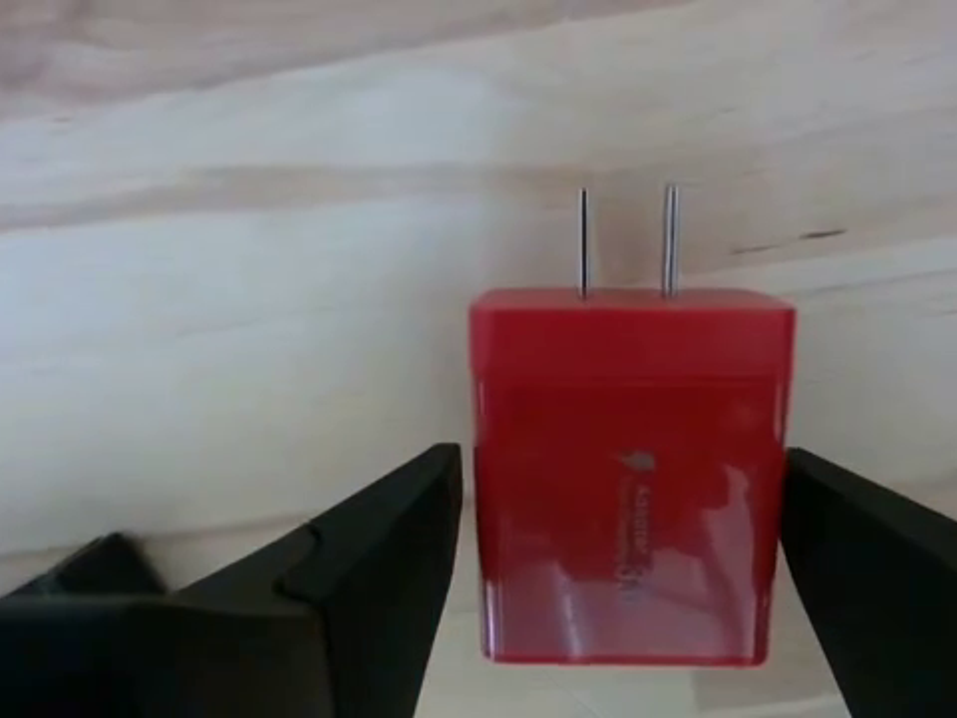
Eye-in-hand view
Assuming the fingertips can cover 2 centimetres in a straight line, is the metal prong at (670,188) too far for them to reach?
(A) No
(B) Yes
(B) Yes
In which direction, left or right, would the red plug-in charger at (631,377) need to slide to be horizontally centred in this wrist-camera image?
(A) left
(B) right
(A) left
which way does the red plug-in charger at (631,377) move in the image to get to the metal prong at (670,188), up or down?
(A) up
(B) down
(A) up
